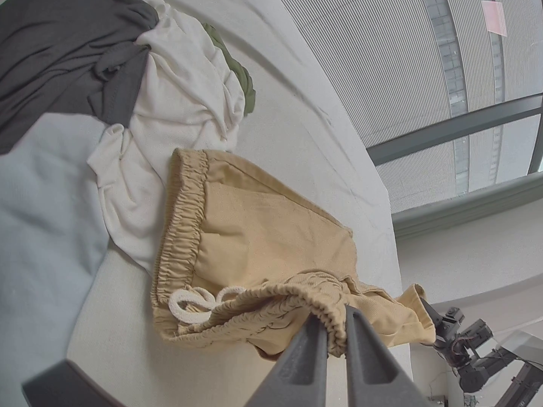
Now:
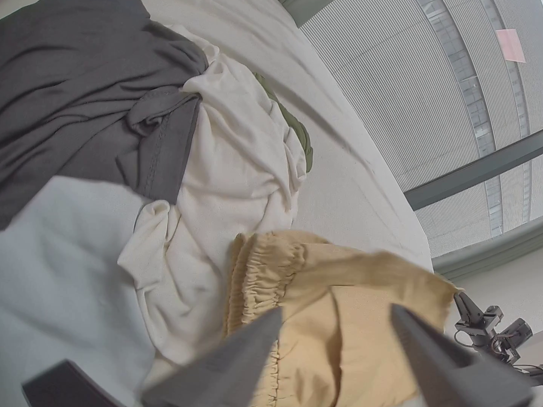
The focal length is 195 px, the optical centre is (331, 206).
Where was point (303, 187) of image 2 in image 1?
[243, 124]
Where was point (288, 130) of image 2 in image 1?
[229, 73]
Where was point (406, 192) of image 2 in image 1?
[372, 146]
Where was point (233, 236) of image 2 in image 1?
[171, 152]
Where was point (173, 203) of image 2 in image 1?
[127, 127]
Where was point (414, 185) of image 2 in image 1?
[380, 140]
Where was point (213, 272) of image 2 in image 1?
[156, 179]
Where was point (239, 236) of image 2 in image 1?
[174, 152]
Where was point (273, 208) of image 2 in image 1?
[206, 133]
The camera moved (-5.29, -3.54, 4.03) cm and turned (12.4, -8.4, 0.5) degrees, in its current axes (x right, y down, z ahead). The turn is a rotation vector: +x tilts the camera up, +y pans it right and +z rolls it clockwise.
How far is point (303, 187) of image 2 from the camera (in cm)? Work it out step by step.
Same point in image 1: (243, 124)
Lens distortion: too large to triangulate
Estimated depth ≈ 28.3 cm
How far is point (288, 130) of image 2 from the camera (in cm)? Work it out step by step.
Same point in image 1: (229, 73)
Lens distortion: too large to triangulate
Estimated depth ≈ 23.3 cm
